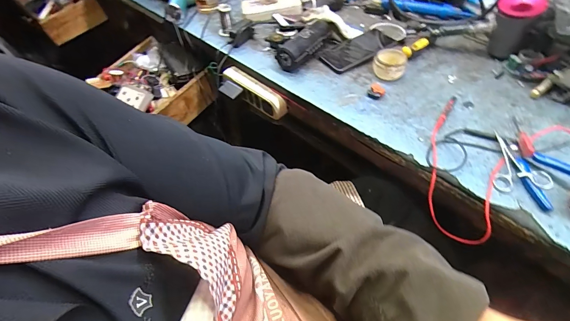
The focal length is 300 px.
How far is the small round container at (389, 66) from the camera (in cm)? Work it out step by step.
Edges: (372, 64), (407, 64)
Physical size: about 7.1 cm
Size in the image = 407 - 372 = 35 px
Depth = focal length * physical size / size in the image = 300 * 7.1 / 35 = 60.9 cm
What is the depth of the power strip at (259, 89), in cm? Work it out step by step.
Edges: (222, 71), (286, 113)
Physical size: about 17.1 cm
Size in the image = sqrt((286 - 222)^2 + (113 - 71)^2) = 77 px
Depth = focal length * physical size / size in the image = 300 * 17.1 / 77 = 66.6 cm
